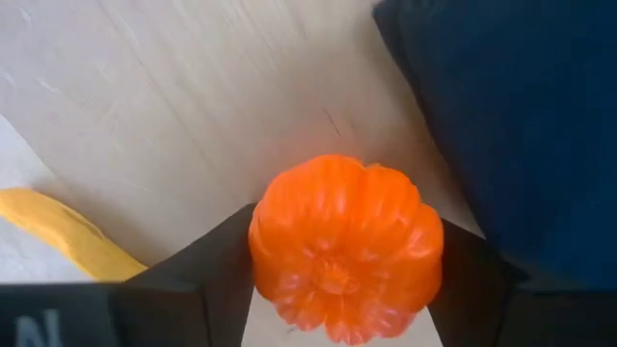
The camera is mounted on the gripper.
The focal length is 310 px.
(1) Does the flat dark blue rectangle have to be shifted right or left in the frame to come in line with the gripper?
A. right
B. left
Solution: B
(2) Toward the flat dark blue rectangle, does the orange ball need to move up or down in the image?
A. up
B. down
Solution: A
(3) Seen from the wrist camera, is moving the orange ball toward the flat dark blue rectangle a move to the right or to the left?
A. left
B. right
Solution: B
